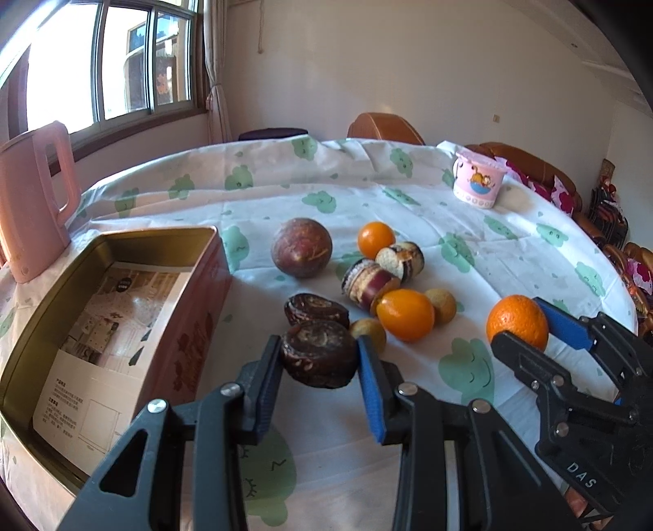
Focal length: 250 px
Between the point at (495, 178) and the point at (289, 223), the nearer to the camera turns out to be the point at (289, 223).
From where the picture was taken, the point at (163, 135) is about 1260 mm away.
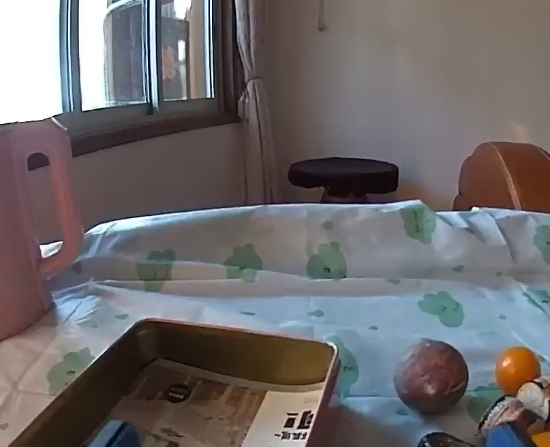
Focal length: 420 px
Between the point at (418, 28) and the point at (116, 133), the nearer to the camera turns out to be the point at (116, 133).
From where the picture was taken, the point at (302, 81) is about 2546 mm away.
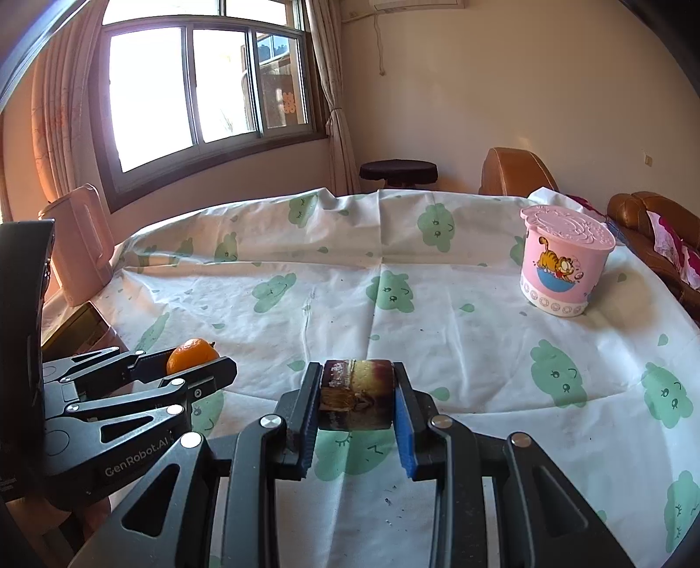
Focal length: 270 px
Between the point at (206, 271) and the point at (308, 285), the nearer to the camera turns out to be the point at (308, 285).
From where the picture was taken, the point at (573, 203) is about 271 mm away.
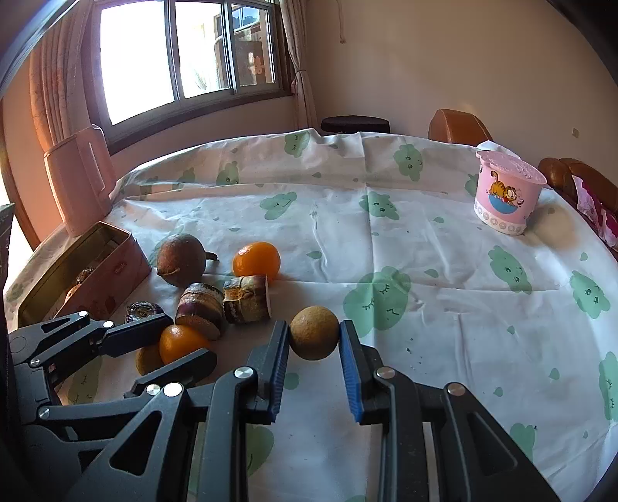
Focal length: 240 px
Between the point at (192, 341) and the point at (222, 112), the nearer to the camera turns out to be the point at (192, 341).
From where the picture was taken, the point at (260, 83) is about 1576 mm away.
